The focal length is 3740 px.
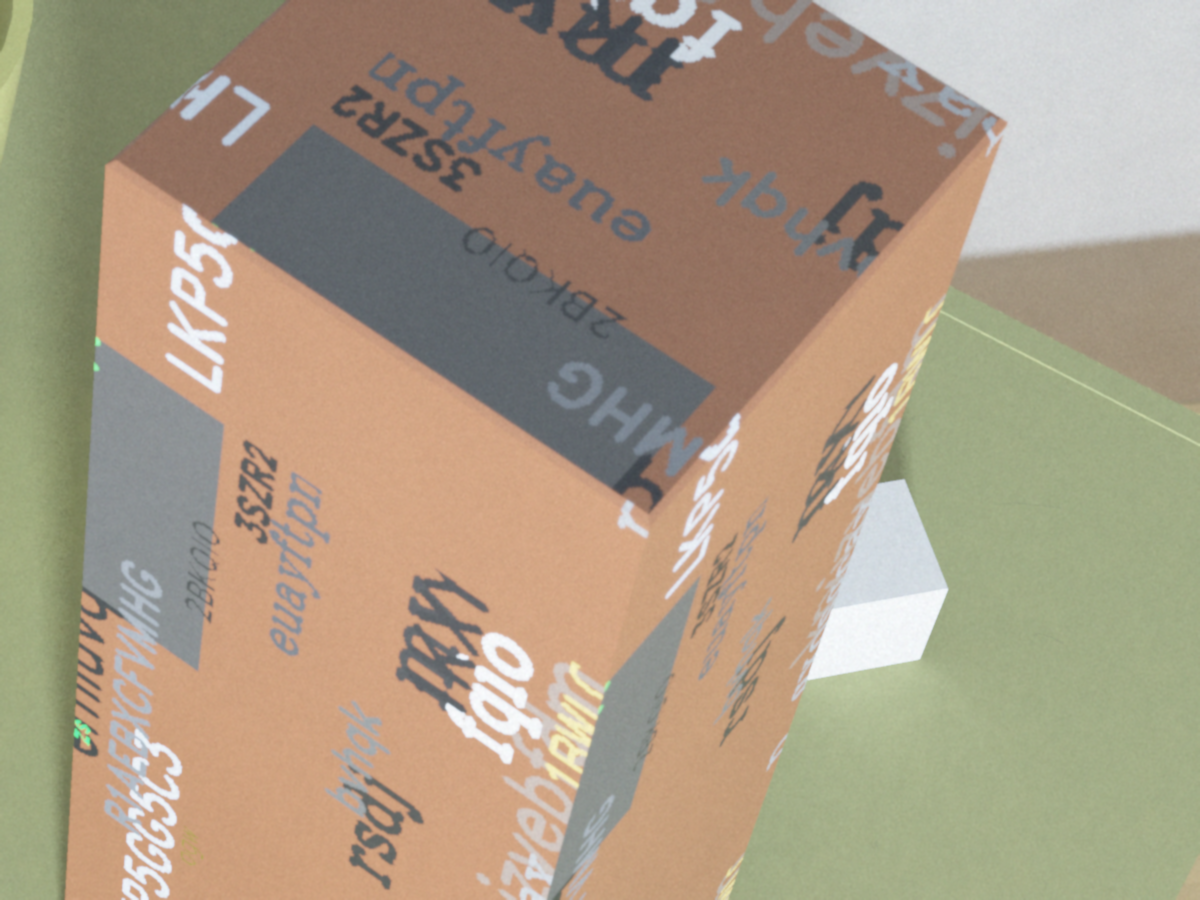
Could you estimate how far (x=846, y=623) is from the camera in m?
0.62

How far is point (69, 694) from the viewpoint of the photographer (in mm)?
607

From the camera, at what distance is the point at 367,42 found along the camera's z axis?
430 mm

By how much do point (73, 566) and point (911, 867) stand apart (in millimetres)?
147

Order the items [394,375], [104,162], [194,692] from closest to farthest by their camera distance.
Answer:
[394,375]
[194,692]
[104,162]

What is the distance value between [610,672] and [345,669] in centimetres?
4.8

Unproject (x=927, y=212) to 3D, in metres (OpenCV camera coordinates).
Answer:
(0.038, -0.027, 0.429)

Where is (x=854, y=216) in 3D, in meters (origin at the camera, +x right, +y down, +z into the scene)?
(0.029, -0.027, 0.426)

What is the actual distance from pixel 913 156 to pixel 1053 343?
25.0 cm

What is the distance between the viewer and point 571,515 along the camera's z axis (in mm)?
406

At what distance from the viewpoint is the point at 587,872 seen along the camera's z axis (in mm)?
480

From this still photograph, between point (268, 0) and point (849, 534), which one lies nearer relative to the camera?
point (849, 534)

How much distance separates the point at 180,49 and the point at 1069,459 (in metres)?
0.18

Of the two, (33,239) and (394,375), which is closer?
(394,375)

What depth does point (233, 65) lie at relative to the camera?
425mm

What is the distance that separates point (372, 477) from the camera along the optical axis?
1.395ft

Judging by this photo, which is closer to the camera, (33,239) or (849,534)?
(849,534)

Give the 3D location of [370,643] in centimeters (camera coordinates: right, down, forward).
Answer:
(-2.8, 2.3, 45.1)

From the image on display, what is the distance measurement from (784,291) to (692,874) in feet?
0.51

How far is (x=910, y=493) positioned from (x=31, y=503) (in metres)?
0.15

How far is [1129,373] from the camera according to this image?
1836mm

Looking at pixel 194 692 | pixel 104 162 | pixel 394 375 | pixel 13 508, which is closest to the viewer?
pixel 394 375

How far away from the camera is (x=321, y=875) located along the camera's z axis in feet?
1.64
